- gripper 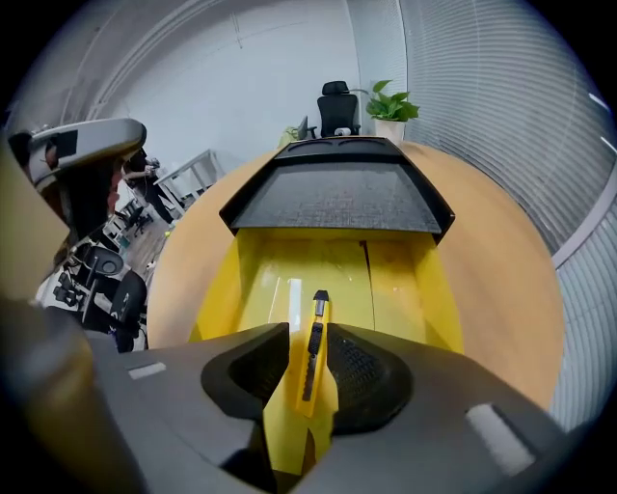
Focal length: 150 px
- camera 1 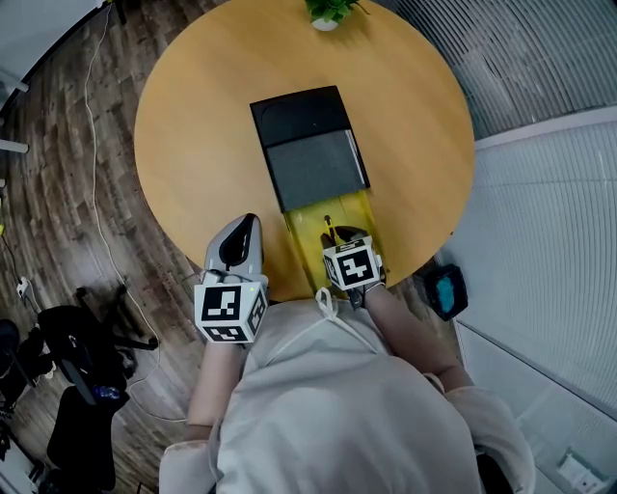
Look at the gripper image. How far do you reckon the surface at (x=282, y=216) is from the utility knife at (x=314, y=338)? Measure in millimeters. 111
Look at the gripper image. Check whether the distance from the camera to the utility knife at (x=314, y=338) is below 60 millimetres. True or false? False.
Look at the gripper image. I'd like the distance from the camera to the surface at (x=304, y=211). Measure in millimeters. 131
